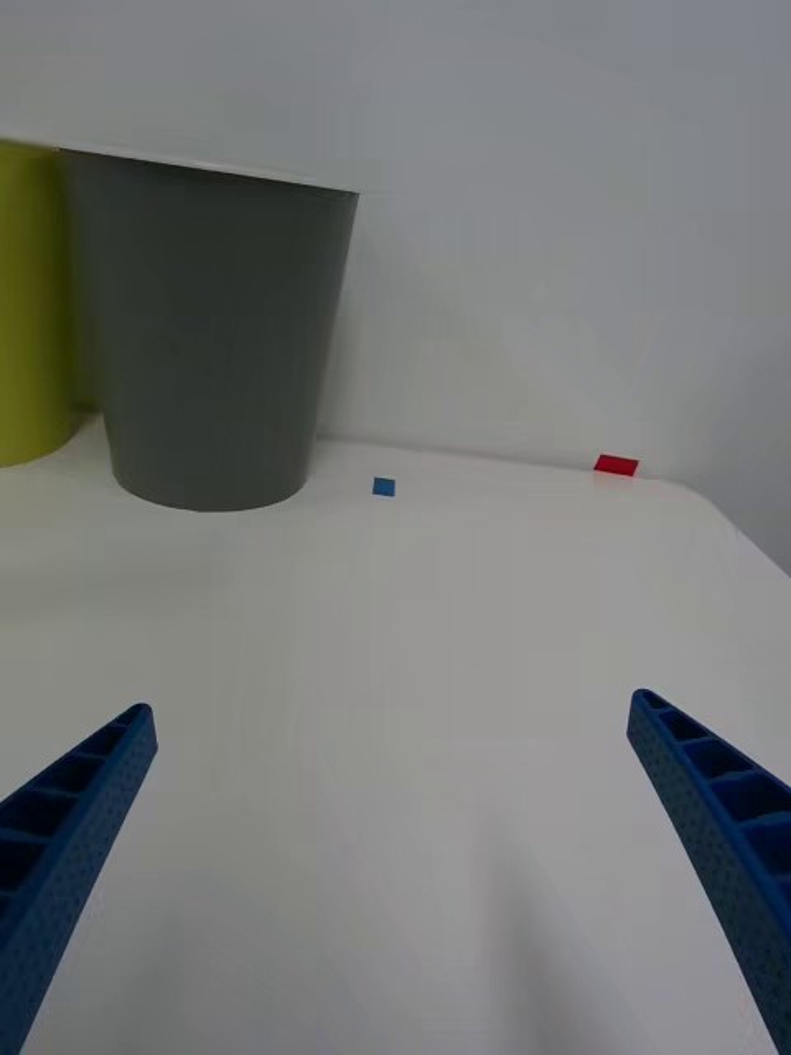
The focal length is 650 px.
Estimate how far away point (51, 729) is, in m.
0.283
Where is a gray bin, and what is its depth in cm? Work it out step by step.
Position in the image: (210, 335)
Endpoints: (162, 503), (212, 172)
Size in the image = sqrt((212 - 162)**2 + (503 - 172)**2) = 335 px
Actual size ~ 23.0 cm
Distance = focal length * actual size / size in the image = 650 * 23.0 / 335 = 44.6 cm
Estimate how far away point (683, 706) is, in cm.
36.1
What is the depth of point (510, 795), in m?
0.287
